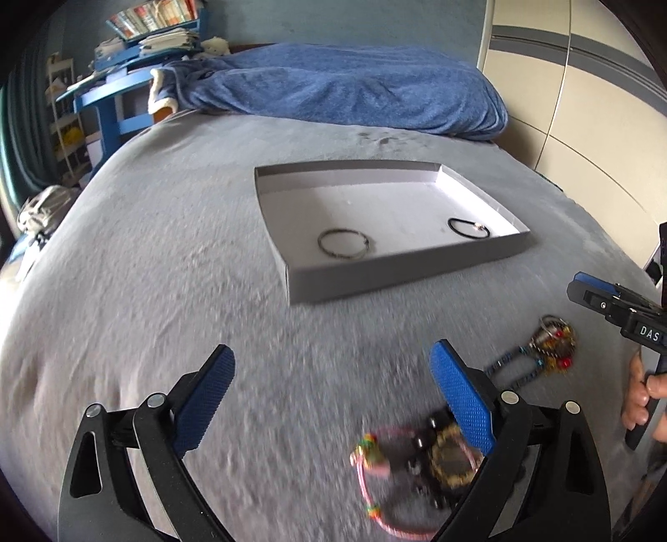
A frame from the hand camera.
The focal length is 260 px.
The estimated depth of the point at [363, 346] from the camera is 0.16m.
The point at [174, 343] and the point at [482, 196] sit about 0.39m from each other.
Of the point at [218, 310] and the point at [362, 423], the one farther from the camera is the point at [218, 310].
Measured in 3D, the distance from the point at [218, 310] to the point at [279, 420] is 0.09m.
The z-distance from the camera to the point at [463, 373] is 0.08m.
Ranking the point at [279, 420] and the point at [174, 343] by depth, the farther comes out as the point at [174, 343].
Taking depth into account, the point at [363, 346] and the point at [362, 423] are 0.05m apart.
